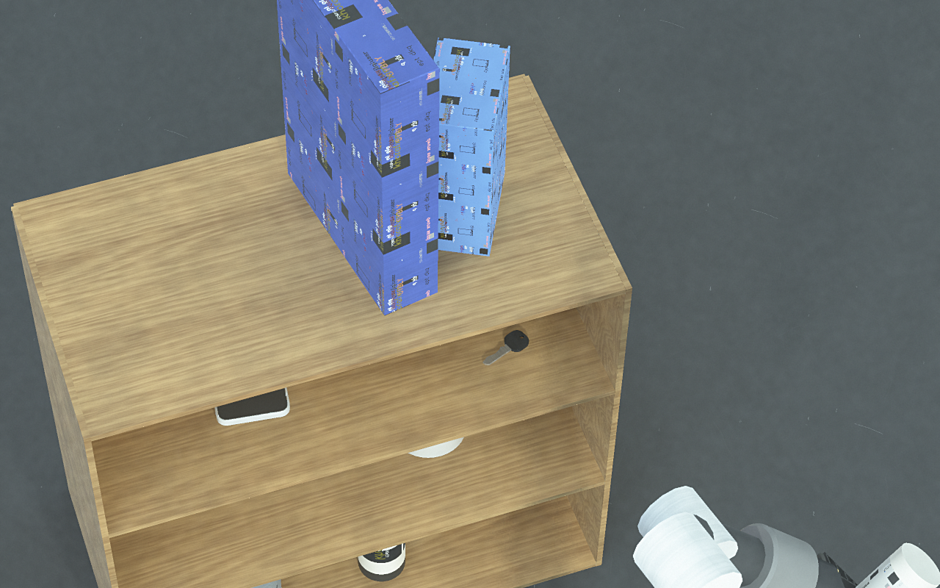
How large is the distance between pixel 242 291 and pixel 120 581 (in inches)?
14.14

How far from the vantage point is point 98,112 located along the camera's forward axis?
9.880ft

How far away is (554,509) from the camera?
8.790 feet

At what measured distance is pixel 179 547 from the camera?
2460 millimetres

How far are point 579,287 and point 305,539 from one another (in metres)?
0.412

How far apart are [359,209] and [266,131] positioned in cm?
84.0

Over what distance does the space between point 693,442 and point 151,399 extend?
2.509ft

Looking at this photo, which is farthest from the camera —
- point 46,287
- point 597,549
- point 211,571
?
point 597,549

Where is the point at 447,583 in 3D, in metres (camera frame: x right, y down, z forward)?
(-0.023, 0.300, 2.623)

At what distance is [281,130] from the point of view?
2.999m

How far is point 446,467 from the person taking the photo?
252.1 centimetres

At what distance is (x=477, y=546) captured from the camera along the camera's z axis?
2.650 m

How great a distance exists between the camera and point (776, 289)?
9.408 ft

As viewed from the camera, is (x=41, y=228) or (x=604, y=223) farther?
(x=604, y=223)

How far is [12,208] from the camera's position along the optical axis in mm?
2307

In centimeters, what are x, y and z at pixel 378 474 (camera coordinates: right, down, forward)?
(-9.1, 17.9, 251.5)

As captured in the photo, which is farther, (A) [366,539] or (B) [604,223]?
(B) [604,223]
